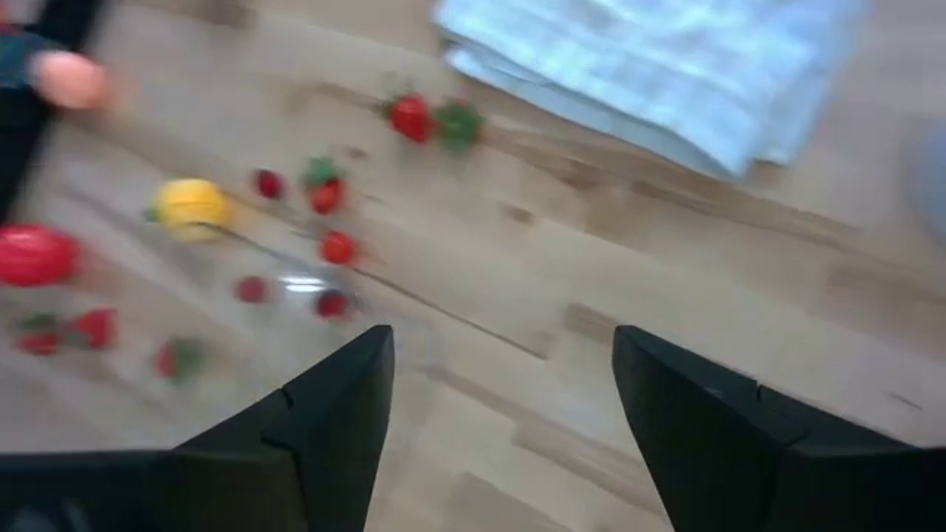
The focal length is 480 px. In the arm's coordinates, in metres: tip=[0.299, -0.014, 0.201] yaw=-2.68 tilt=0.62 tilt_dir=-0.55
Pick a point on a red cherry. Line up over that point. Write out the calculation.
Red cherry: at (336, 243)
Going straight down, the gripper lands at: (602, 341)
Error right in the picture ≈ -0.184 m
Error up in the picture ≈ 0.070 m
Picture right, in the arm's axes = (cos(yaw), sin(yaw)) = (cos(-2.68), sin(-2.68)) = (-0.895, -0.445)
Picture up, in the arm's axes = (-sin(yaw), cos(yaw)) = (0.445, -0.895)
Move = error right × picture right + error up × picture up = -0.184 × (-0.895, -0.445) + 0.070 × (0.445, -0.895) = (0.196, 0.019) m
Target = tip + move = (0.299, -0.014) + (0.196, 0.019) = (0.495, 0.005) m
Length of the move = √(0.196² + 0.019²) = 0.197 m
Lined up to begin with (within 0.02 m)? 0.197 ≥ 0.02, so no
